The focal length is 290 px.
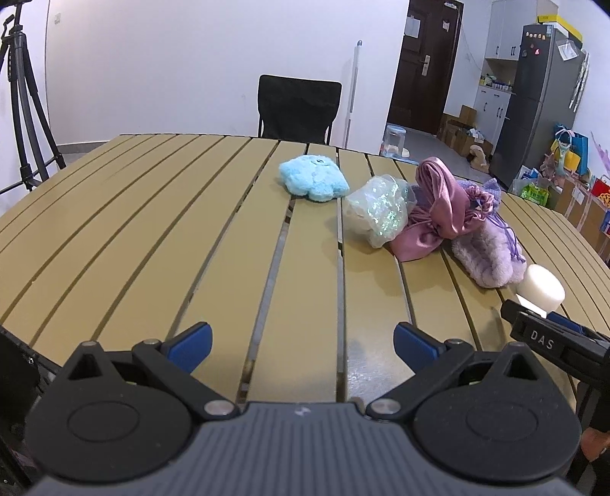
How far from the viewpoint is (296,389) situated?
16.2cm

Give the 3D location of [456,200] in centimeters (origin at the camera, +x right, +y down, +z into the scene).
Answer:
(14.2, -5.1, 23.5)

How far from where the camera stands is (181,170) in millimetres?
400

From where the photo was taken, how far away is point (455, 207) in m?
0.24

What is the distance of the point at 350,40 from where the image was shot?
1273 millimetres

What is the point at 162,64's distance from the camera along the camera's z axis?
4.556ft

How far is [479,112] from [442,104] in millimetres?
550

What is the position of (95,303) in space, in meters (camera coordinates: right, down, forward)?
(-0.171, 0.040, 0.185)

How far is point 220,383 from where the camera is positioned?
159mm

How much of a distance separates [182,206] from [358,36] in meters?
1.59

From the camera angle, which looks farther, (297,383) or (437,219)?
(437,219)

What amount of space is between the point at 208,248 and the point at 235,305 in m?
0.07

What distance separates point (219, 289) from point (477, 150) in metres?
3.27

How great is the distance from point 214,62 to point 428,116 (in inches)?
125.68

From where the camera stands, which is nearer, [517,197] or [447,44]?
[517,197]

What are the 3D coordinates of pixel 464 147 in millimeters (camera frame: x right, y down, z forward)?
(1945, -1302, 2872)

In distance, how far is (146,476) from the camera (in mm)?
34

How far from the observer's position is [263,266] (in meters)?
0.25

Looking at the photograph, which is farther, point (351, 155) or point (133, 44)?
point (133, 44)

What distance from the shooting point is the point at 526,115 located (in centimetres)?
180.9

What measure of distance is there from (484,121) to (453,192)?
154.05 inches

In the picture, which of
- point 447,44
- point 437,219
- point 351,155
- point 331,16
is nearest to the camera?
point 437,219

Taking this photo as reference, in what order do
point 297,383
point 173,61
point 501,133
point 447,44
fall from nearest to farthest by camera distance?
point 297,383, point 173,61, point 501,133, point 447,44
